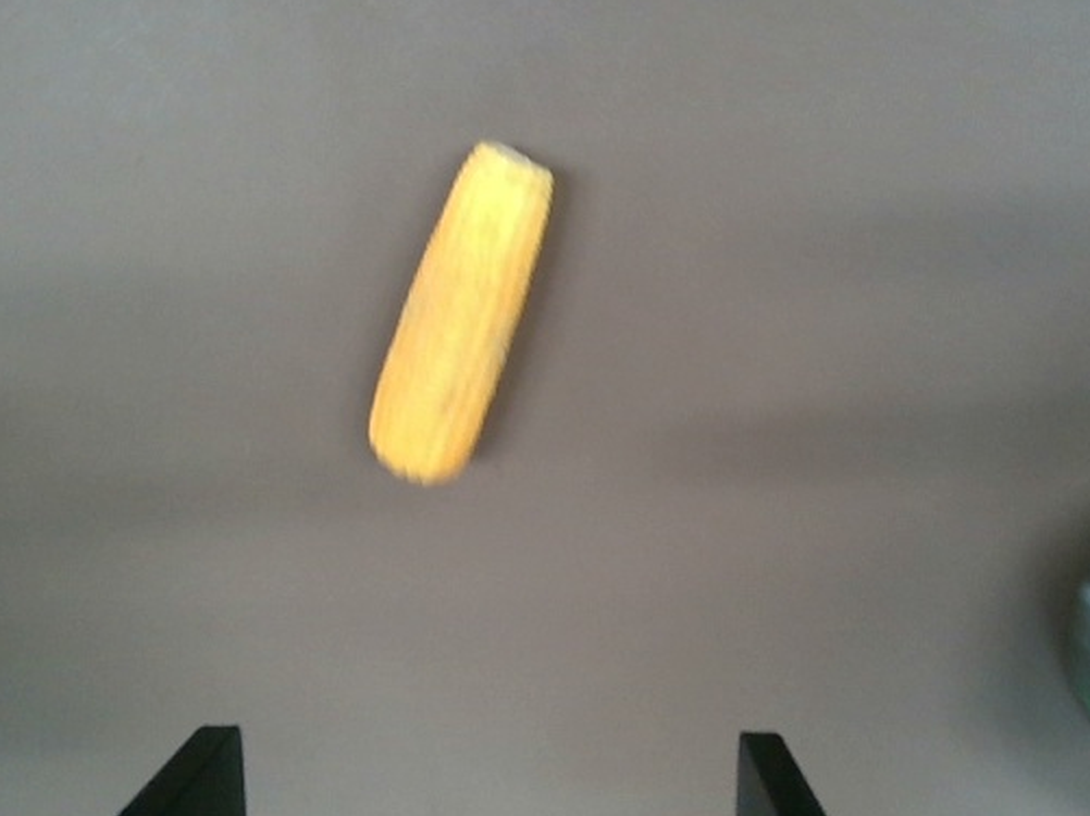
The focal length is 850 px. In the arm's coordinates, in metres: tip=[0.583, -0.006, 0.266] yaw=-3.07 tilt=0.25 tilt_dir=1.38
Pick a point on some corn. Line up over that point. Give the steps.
Corn: at (468, 290)
Going straight down, the gripper lands at: (560, 373)
Error right in the picture ≈ -0.038 m
Error up in the picture ≈ 0.048 m
Picture right, in the arm's axes = (cos(yaw), sin(yaw)) = (cos(-3.07), sin(-3.07)) = (-0.997, -0.072)
Picture up, in the arm's axes = (-sin(yaw), cos(yaw)) = (0.072, -0.997)
Move = error right × picture right + error up × picture up = -0.038 × (-0.997, -0.072) + 0.048 × (0.072, -0.997) = (0.041, -0.045) m
Target = tip + move = (0.583, -0.006) + (0.041, -0.045) = (0.624, -0.051) m
Length of the move = √(0.041² + (-0.045)²) = 0.061 m
Already lined up (within 0.02 m)? 0.061 ≥ 0.02, so no
